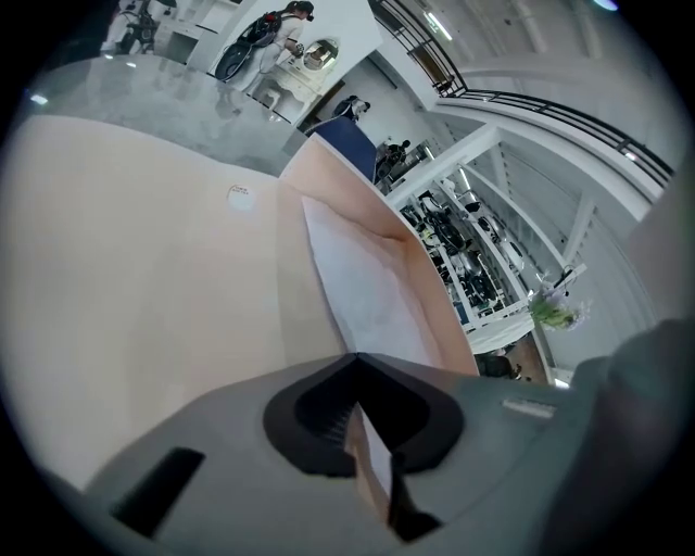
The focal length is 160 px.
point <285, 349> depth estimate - 3.2 inches
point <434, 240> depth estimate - 63.4 inches
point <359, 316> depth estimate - 5.2 inches
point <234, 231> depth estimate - 3.5 inches
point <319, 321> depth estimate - 4.2 inches
